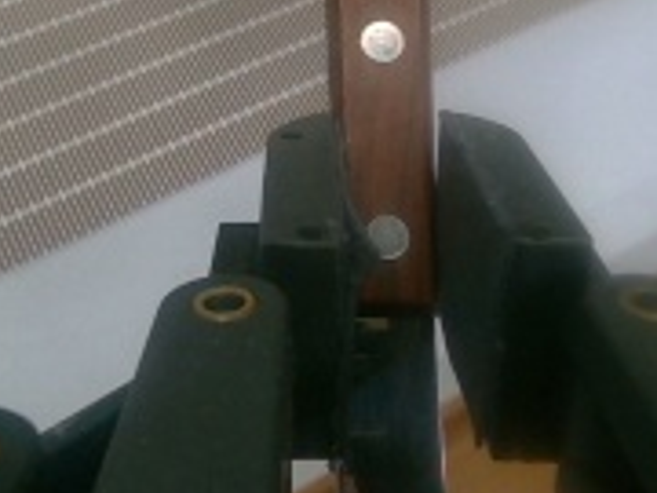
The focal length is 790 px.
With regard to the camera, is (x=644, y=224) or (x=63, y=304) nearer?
(x=63, y=304)

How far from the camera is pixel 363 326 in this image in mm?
101

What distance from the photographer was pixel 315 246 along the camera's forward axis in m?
0.08

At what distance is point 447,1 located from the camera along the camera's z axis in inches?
9.17

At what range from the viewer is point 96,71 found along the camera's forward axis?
0.21 metres

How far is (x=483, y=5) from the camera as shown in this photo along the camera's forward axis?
0.23 meters

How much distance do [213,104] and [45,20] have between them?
0.06m

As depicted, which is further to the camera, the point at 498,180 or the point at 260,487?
the point at 498,180

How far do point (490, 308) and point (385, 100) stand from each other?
1.26 inches

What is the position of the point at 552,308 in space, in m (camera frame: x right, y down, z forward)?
(0.022, 0.006, 0.081)

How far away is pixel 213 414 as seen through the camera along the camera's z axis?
0.06 meters

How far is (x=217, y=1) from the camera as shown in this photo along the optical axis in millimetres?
224

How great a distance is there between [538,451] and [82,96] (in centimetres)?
16.2

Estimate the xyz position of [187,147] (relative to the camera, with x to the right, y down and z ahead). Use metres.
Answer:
(-0.037, -0.026, 0.205)

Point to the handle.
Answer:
(377,9)

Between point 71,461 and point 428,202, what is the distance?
0.174 feet

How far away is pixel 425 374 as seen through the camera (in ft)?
0.32
